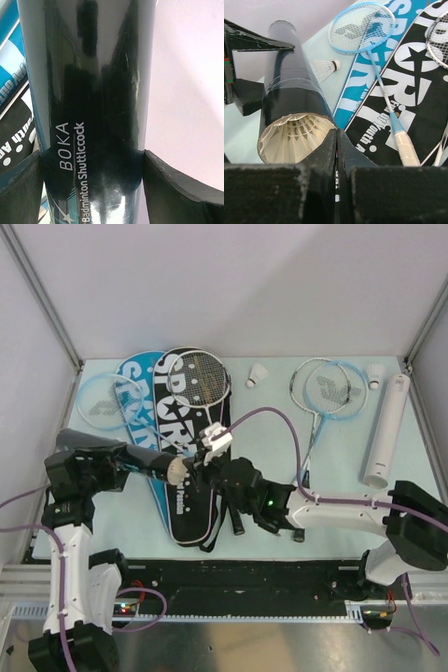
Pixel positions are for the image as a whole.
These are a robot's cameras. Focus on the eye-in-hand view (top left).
- Camera distance of the black shuttlecock tube at pixel (89, 79)?
- ~9.2 cm
